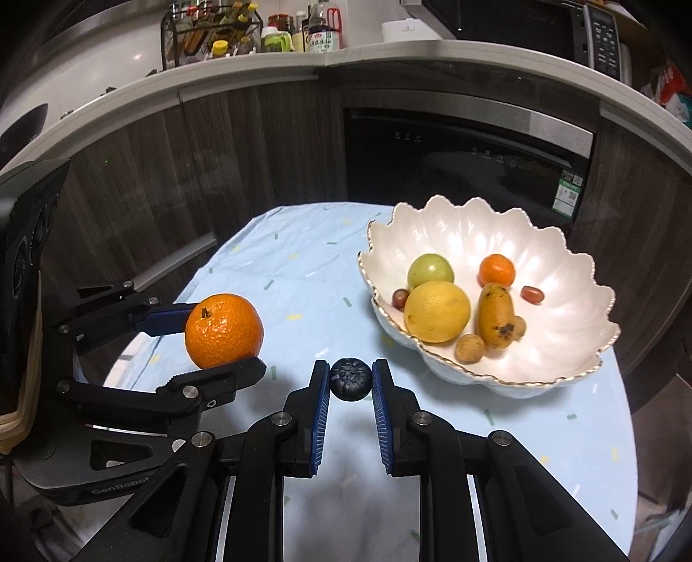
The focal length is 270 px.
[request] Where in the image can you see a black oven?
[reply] column 467, row 159
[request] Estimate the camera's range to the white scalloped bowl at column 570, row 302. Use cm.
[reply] ~23.3 cm
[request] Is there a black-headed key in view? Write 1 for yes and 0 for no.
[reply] 0
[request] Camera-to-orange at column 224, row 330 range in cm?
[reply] ~12.2 cm
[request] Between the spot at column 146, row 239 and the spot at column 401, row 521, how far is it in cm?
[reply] ~60.5 cm
